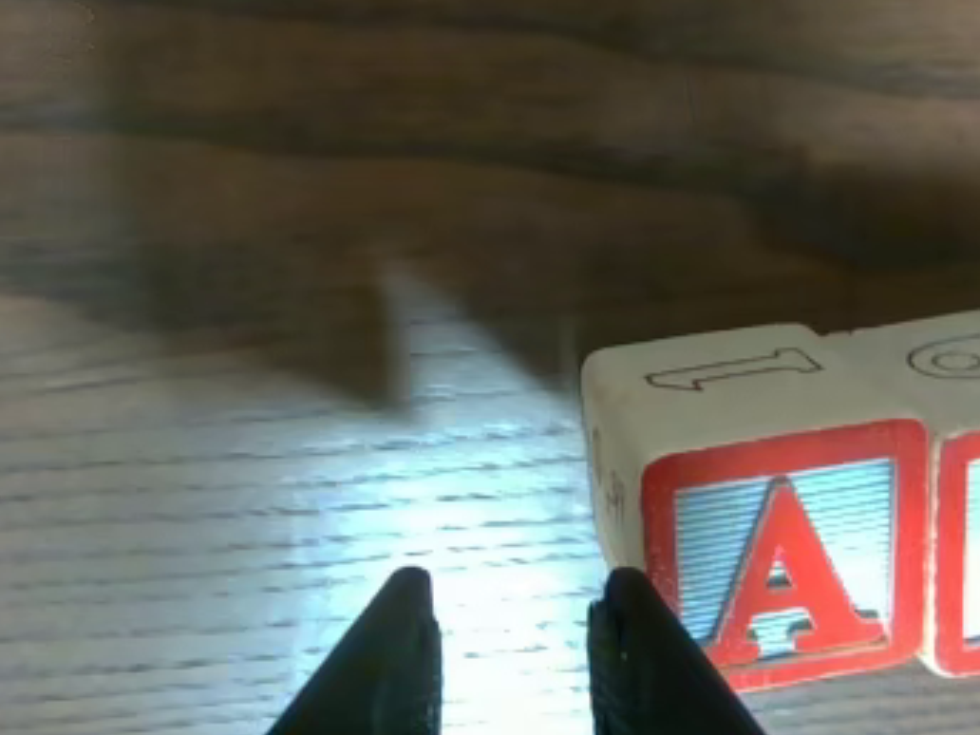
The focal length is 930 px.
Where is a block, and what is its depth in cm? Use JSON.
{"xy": [759, 454], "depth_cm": 8.9}
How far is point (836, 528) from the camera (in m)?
0.092
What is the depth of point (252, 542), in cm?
11.8
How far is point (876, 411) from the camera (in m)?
0.092
